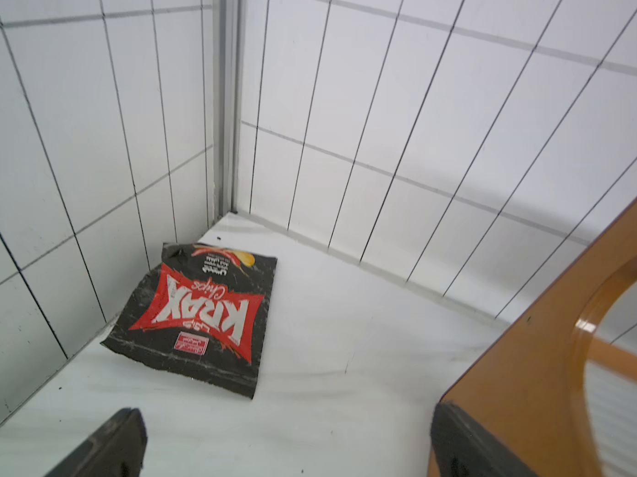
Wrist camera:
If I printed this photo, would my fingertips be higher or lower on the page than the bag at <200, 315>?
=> lower
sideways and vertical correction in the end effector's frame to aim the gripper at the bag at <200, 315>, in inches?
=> 3.3 left / 5.2 down
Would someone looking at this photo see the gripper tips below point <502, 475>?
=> no
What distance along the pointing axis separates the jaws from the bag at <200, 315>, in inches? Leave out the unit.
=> 8.2
